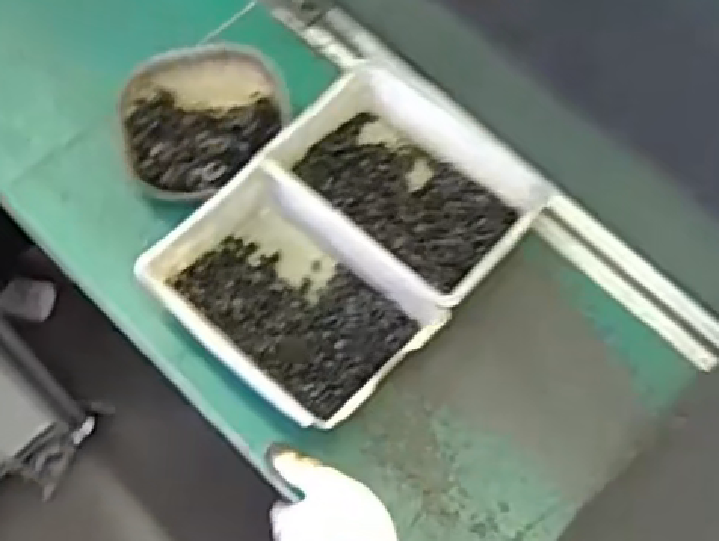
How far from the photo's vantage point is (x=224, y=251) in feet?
2.570

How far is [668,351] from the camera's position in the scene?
2.457 feet

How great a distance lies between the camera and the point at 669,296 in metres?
0.762

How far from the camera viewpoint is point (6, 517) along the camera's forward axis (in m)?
1.412

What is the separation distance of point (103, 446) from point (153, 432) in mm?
81

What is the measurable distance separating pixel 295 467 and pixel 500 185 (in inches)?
11.31

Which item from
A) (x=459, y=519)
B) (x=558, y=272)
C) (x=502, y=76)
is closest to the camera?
(x=459, y=519)

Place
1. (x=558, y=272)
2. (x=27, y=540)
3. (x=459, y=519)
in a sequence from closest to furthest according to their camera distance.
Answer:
(x=459, y=519) → (x=558, y=272) → (x=27, y=540)

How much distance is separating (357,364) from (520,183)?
7.97 inches

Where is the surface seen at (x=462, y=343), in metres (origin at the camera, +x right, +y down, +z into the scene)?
(0.082, 0.059, 0.742)

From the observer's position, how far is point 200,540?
155.0cm

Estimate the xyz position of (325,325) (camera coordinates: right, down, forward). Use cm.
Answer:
(-2.7, 4.5, 75.3)

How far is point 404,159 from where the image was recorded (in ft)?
2.689

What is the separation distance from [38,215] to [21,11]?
216 millimetres

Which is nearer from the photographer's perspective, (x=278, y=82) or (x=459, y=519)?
(x=459, y=519)

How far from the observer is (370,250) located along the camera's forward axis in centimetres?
73.7

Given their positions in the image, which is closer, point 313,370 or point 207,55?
point 313,370

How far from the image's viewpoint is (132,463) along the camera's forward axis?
1.525 metres

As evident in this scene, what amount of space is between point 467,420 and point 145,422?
91.8cm

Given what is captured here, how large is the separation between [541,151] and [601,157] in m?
0.054

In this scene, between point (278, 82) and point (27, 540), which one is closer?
point (278, 82)

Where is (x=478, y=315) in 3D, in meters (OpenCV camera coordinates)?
(0.095, 0.036, 0.747)

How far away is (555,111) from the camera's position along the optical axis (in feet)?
2.706
